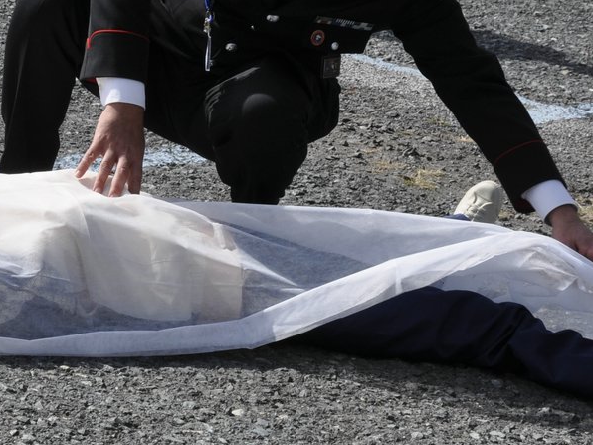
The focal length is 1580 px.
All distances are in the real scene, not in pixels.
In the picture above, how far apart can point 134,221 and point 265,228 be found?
11.9 inches

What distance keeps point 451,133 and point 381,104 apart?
1.04 feet

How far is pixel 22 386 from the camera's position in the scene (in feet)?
9.98

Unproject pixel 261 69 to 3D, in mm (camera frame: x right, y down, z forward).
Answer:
(-81, -353, 3638)

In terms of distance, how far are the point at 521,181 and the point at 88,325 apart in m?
0.99

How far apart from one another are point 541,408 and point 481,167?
5.72 feet

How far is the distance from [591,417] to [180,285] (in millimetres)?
893

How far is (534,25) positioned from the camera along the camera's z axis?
22.6 ft

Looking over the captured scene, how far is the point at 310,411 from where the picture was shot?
10.3ft

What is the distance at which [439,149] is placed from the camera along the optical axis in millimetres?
5087

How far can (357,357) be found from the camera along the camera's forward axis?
11.3 feet

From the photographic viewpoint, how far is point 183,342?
10.7ft

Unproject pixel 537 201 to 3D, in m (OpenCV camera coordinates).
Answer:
(0.52, -0.05, 3.47)

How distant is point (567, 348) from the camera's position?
11.1ft

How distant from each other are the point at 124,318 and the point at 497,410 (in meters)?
0.79

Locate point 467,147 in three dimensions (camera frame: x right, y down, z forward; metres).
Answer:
(0.55, -0.24, 5.15)

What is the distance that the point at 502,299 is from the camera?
11.2 feet

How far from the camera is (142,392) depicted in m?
3.11
